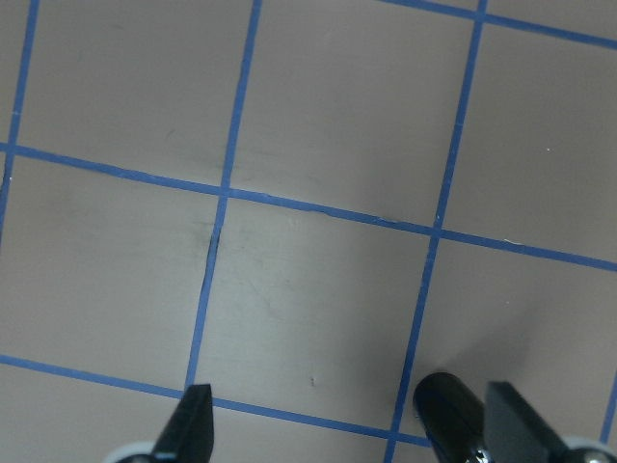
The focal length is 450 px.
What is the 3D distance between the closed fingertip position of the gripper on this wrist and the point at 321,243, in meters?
0.342

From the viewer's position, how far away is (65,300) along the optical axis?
0.505 metres

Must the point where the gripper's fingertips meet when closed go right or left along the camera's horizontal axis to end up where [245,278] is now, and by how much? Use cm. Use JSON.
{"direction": "left", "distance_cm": 8.8}

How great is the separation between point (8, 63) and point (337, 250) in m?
0.420

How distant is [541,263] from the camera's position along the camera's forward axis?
0.500 meters

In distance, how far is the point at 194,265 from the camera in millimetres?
502

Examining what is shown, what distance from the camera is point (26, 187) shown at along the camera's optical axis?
19.61 inches

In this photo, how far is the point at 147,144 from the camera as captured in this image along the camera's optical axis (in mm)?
495

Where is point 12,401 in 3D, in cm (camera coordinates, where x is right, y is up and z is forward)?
(-34.8, -19.8, 51.3)

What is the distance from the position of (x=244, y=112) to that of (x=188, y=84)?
6.8 cm

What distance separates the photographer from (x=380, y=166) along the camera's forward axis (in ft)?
1.623

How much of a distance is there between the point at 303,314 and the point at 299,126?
0.690ft

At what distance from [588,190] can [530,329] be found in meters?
0.168

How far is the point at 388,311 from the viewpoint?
0.504 meters

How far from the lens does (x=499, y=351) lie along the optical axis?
506 millimetres

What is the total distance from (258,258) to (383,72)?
9.73 inches

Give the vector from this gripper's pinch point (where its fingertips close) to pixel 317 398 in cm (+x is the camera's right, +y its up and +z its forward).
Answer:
(-0.6, -13.4, 35.0)

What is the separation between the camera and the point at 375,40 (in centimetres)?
48.7

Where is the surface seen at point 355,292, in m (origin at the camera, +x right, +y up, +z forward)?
(0.048, -0.070, 0.503)

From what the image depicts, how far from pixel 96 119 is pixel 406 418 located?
485 mm

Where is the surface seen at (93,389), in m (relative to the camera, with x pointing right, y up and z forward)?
(-0.252, -0.182, 0.511)

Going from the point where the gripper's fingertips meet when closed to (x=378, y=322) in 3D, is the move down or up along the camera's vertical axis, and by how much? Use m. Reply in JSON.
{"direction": "down", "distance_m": 0.046}
